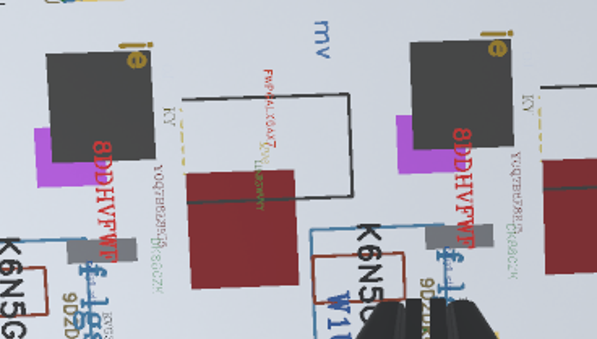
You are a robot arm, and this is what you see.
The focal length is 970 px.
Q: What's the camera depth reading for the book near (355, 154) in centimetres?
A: 20.6 cm
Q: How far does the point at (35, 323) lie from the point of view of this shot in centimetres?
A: 21.6 cm
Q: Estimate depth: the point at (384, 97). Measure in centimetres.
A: 20.5 cm
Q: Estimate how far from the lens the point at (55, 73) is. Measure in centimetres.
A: 21.1 cm
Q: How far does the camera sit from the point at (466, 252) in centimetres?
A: 20.5 cm
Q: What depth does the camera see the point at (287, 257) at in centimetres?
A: 20.9 cm
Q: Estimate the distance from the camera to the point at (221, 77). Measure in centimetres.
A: 20.8 cm
